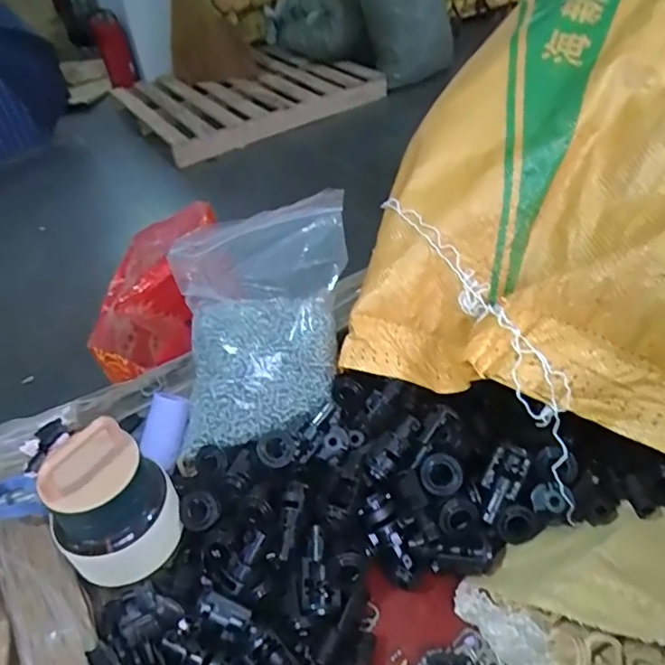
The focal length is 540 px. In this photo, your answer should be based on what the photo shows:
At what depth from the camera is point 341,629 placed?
0.338m

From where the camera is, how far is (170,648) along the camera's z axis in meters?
0.332

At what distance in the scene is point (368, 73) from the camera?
2487 mm

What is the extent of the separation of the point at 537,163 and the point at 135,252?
561 millimetres

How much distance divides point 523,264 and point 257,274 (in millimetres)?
218

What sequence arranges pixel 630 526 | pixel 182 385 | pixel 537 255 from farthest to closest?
pixel 182 385 → pixel 537 255 → pixel 630 526

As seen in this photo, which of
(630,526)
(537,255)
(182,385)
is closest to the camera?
(630,526)

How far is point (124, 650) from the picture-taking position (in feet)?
1.104

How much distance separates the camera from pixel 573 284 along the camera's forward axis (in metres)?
0.368

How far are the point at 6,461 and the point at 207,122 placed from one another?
7.656ft

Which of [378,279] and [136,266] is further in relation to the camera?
[136,266]

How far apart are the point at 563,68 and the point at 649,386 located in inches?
10.24

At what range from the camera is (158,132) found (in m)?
2.211

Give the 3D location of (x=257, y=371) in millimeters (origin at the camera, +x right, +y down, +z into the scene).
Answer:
(-57, 30, 407)

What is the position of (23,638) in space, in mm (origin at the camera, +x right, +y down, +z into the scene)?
(-199, 197, 349)

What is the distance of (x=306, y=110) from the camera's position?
2.544 meters

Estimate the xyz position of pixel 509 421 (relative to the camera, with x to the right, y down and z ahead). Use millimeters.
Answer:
(150, 76, 459)

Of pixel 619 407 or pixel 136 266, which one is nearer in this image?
pixel 619 407

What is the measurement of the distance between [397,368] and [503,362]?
8.5cm

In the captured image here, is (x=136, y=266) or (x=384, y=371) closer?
(x=384, y=371)

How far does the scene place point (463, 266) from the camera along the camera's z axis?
0.432 m

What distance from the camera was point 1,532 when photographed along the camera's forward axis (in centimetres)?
40.3

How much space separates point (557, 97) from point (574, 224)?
0.101 metres
